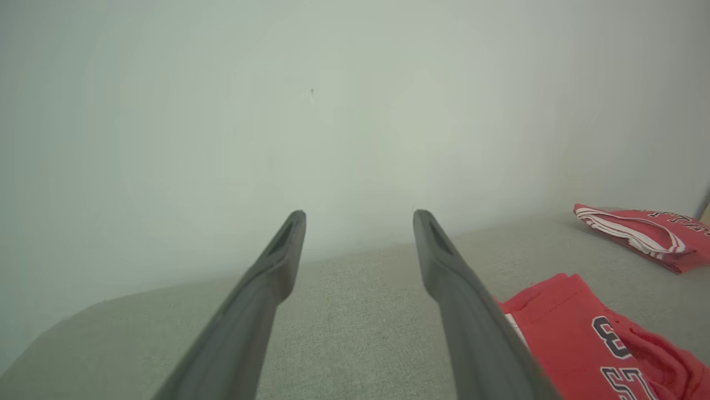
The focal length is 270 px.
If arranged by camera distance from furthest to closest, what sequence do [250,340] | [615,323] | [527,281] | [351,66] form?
[351,66], [527,281], [615,323], [250,340]

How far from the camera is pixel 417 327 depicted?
0.288m

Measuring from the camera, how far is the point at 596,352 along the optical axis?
18.7 cm

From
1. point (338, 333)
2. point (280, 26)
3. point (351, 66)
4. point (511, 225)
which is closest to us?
point (338, 333)

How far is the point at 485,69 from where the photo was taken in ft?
1.707

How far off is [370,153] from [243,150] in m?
0.230

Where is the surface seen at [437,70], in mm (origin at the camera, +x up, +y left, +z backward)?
(266, -151, -498)

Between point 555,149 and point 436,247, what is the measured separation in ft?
2.401

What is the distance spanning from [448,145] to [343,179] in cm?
23.3

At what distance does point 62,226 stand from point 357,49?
1.923 feet

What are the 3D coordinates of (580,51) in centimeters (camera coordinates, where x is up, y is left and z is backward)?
(34.9, -48.4, -55.5)

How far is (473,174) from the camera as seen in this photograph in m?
0.602

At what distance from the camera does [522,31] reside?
20.11 inches

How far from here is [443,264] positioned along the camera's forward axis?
81mm

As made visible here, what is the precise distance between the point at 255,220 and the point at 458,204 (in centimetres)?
44.5

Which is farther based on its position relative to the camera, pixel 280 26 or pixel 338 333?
pixel 280 26

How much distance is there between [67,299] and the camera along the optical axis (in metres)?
0.470

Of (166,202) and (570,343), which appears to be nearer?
(570,343)

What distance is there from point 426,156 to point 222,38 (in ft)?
1.352

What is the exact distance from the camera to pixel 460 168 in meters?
0.588

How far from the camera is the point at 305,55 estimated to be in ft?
1.423

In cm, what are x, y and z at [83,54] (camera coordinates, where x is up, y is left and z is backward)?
(22.9, 39.6, -35.8)

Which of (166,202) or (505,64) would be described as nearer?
(166,202)
